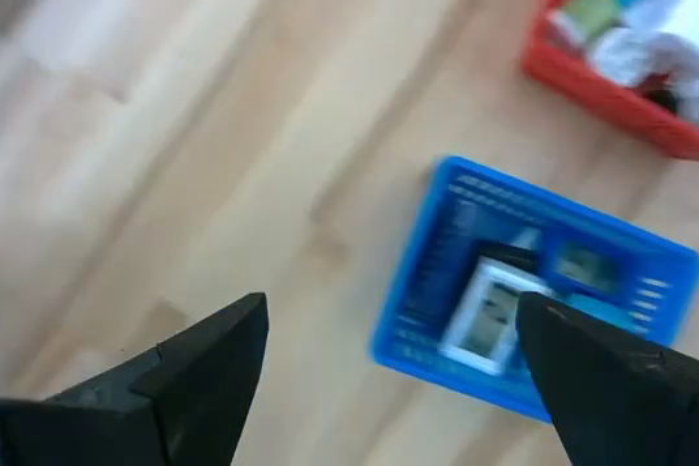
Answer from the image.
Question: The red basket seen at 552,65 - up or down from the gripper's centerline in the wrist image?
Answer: In the wrist camera image, pointing straight at the red basket seen at 552,65 requires the gripper to move up.

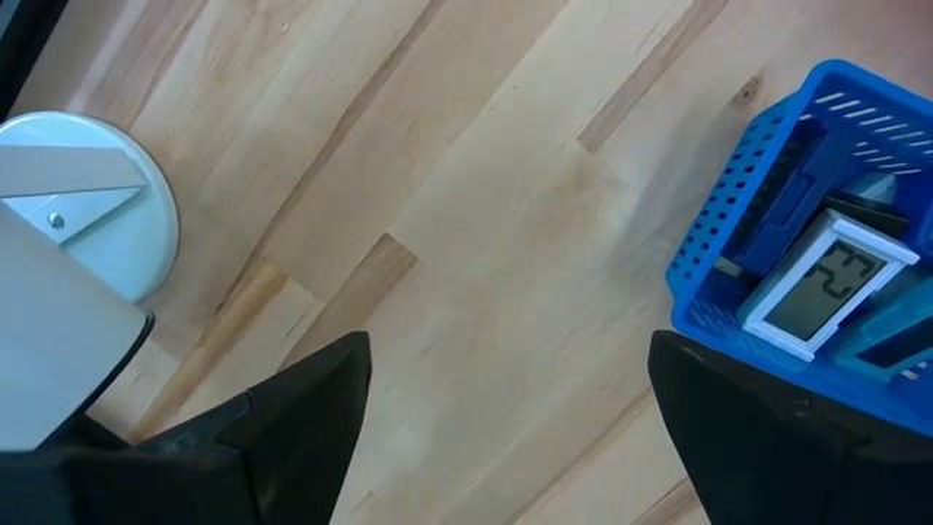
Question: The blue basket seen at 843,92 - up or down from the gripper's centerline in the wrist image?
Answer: In the wrist camera image, pointing straight at the blue basket seen at 843,92 requires the gripper to move up.

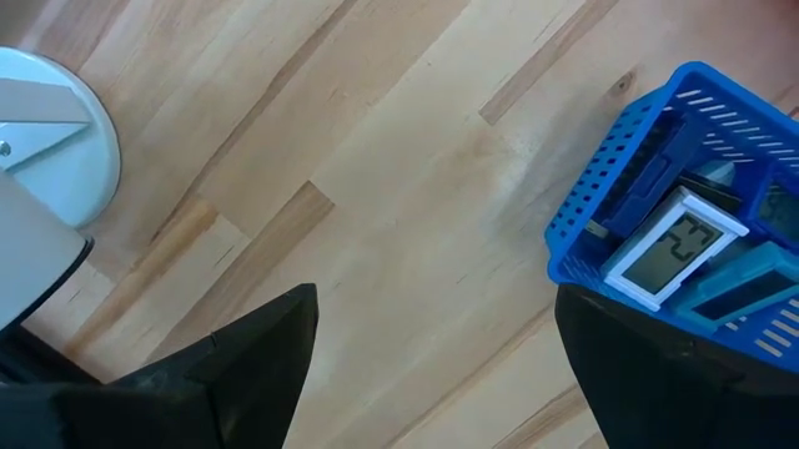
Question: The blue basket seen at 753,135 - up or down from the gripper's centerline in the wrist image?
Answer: In the wrist camera image, pointing straight at the blue basket seen at 753,135 requires the gripper to move up.

